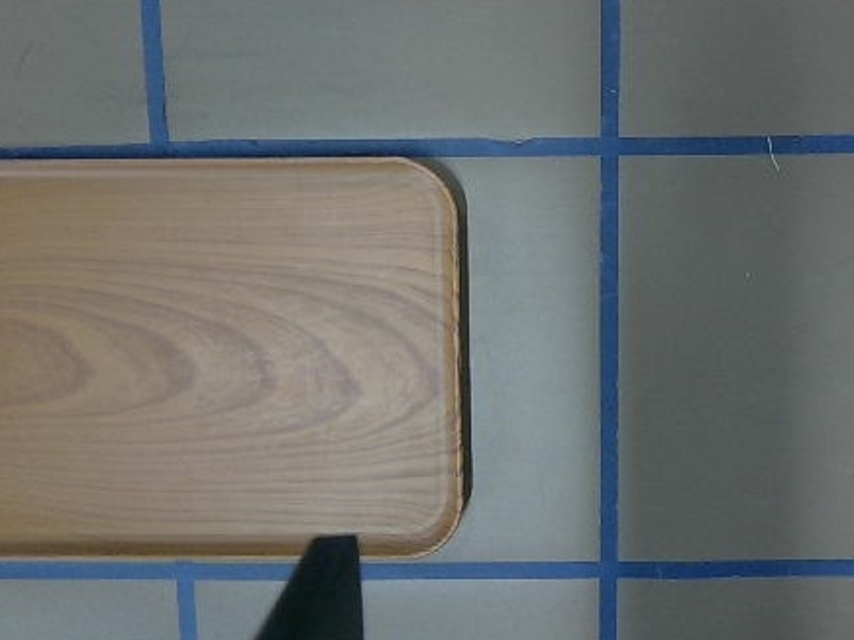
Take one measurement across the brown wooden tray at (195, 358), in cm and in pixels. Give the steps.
Actual span ~ 22.2 cm
Opposite edges: (197, 161), (197, 554)
Span in the image = 554 - 161 = 393 px
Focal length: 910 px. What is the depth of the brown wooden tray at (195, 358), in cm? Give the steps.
Depth = focal length * actual span / span in the image = 910 * 22.2 / 393 = 51.4 cm
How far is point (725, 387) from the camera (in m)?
0.504
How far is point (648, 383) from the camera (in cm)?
50.4
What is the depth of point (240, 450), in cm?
50.9
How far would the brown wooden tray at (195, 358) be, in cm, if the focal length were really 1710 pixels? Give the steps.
Depth = focal length * actual span / span in the image = 1710 * 22.2 / 393 = 96.6 cm
